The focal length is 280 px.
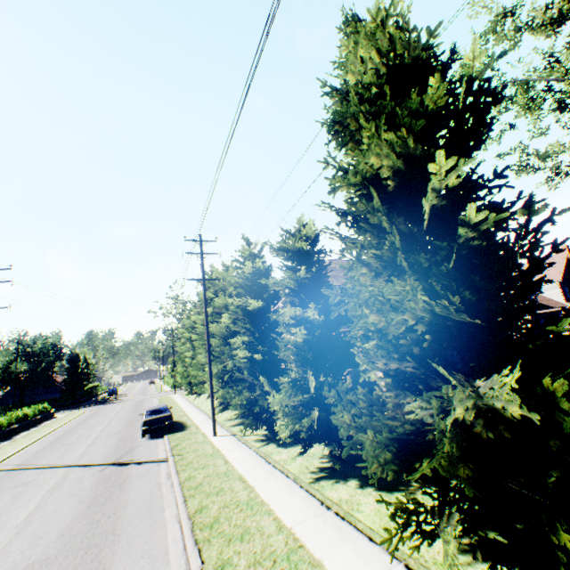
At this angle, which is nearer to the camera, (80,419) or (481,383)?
(481,383)

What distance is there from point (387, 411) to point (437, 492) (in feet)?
4.82

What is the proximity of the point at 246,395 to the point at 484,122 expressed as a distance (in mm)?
13378

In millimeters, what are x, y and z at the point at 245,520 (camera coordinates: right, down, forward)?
(-975, 5792, 7008)

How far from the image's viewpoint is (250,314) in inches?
607

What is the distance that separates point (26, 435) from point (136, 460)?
1946 cm

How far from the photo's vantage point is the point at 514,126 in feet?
63.0

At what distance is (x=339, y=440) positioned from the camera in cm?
869

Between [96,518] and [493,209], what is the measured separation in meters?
13.0

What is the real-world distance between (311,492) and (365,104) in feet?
32.4

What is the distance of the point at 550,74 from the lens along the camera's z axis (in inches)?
500

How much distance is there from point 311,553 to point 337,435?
11.7 feet

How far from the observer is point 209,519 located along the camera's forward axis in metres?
7.27

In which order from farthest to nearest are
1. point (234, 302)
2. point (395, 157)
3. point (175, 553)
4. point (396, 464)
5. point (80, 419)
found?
point (80, 419), point (234, 302), point (175, 553), point (395, 157), point (396, 464)

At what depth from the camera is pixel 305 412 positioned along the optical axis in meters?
9.41

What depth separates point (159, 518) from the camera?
25.9ft

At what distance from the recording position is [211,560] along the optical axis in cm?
575

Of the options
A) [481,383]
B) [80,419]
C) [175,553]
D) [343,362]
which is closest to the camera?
[481,383]

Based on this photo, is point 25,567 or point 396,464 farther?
point 25,567

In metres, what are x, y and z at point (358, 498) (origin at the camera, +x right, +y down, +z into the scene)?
(1.93, 5.61, 7.50)

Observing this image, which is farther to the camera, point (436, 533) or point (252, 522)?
point (252, 522)

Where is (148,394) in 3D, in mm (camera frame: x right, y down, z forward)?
(-26218, 20923, 54656)

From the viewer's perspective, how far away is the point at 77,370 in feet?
178
